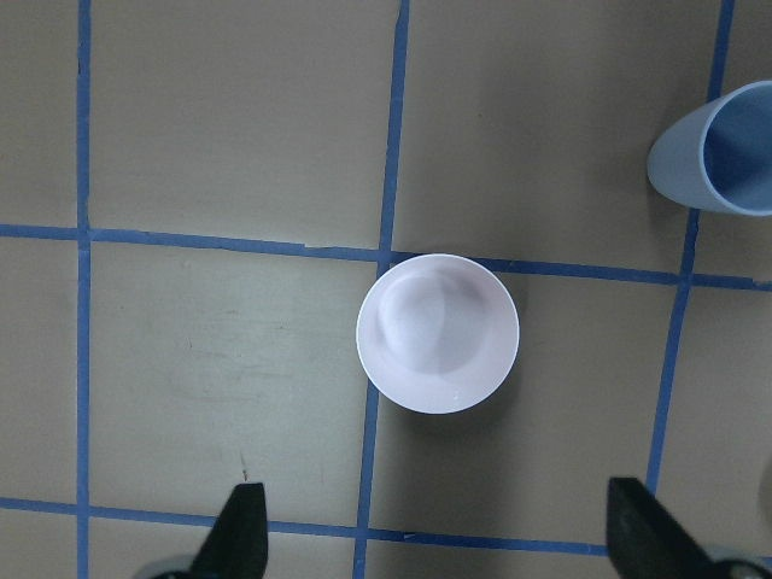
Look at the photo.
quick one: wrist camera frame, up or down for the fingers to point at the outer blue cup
Up.
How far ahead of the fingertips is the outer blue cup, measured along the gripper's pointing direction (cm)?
About 19.5 cm.
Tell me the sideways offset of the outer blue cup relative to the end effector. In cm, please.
Right: 17.7 cm.
